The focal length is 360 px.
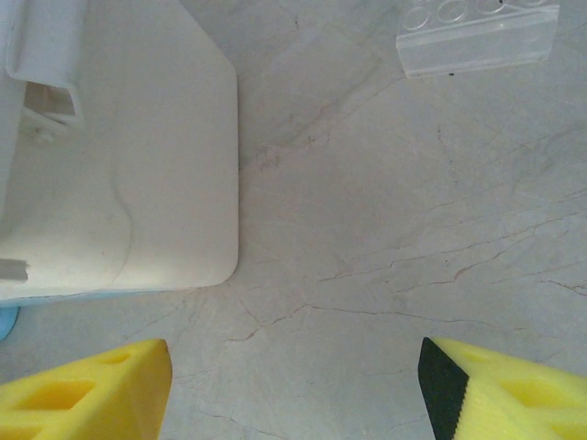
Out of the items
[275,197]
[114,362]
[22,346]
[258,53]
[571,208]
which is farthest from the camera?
[22,346]

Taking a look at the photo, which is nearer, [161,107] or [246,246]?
[161,107]

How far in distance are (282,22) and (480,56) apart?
0.163 metres

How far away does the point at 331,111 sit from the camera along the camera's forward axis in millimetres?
254

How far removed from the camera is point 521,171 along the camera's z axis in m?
0.190

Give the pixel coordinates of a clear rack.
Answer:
(477,38)

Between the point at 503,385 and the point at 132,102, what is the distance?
0.602ft

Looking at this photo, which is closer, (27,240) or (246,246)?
(27,240)

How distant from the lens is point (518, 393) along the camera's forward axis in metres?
0.070

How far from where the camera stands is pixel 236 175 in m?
0.271

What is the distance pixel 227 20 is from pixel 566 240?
0.313 meters

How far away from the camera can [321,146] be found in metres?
0.252

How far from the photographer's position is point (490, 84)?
20.7 cm

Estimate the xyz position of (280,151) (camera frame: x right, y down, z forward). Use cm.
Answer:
(-0.7, -5.2, 26.8)

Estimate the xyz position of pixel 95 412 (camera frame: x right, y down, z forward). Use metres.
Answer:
(-0.033, 0.032, 0.060)

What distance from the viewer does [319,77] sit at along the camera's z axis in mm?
265

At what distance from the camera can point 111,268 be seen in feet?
0.560

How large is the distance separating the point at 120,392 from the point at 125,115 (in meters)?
0.141
